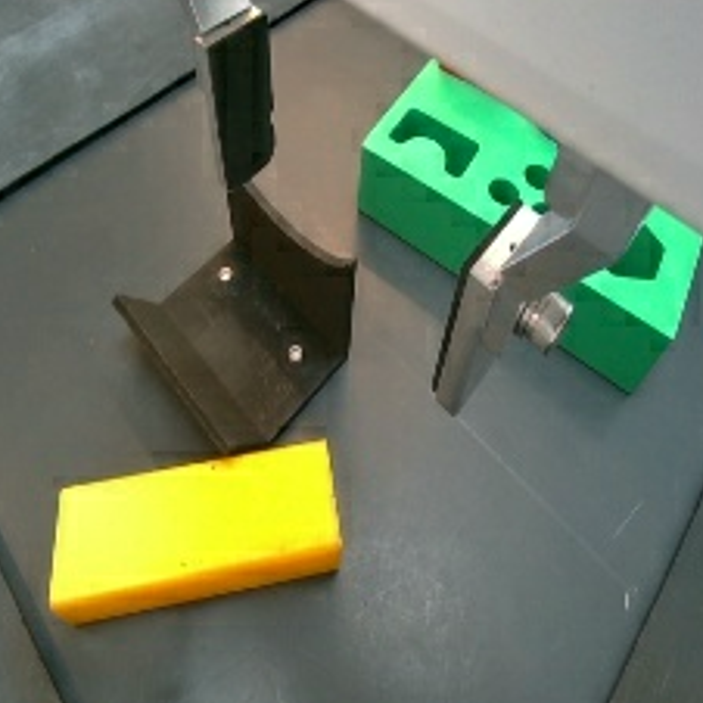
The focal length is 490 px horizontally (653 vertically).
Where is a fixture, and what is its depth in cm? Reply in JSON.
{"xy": [241, 328], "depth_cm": 34.6}
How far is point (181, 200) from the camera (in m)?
0.413
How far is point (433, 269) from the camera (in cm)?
38.2
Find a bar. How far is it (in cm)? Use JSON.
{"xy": [197, 533], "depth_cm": 25.7}
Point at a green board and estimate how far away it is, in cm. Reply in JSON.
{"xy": [427, 116], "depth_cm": 38.8}
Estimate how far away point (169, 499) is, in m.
0.265
